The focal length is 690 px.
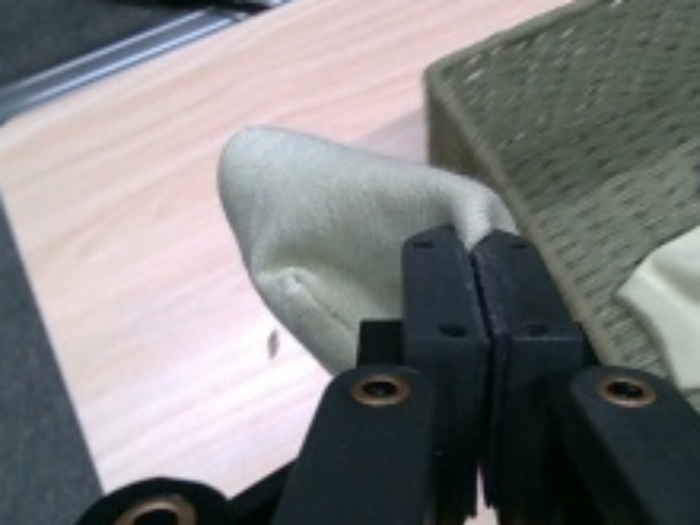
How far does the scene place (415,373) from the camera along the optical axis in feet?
0.26

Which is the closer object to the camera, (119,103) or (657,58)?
(657,58)

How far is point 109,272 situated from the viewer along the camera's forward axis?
0.42 metres

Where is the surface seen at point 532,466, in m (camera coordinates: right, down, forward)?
(0.023, 0.026, 0.085)

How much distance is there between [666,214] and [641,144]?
4.9 cm

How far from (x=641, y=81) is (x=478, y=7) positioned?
128 millimetres

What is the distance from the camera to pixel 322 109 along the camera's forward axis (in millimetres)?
450

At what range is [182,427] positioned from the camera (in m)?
0.38

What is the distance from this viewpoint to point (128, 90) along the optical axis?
1.549 feet

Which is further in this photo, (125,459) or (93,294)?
(93,294)

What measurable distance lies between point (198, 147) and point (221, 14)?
0.99 meters

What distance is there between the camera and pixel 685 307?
0.36 m

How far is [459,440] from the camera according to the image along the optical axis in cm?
8.5

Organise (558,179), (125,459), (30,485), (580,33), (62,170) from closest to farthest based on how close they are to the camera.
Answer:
(580,33) → (125,459) → (558,179) → (62,170) → (30,485)

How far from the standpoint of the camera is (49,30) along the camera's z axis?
4.510 ft

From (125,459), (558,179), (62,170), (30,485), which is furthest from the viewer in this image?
(30,485)

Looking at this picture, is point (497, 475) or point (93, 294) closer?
point (497, 475)

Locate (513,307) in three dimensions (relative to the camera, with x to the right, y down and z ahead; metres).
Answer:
(0.022, 0.006, 0.090)

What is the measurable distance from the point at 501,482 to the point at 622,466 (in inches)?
1.07

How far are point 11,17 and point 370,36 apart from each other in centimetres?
118.1

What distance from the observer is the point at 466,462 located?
86mm

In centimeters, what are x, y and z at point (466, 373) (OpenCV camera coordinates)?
(1.5, 1.4, 8.4)
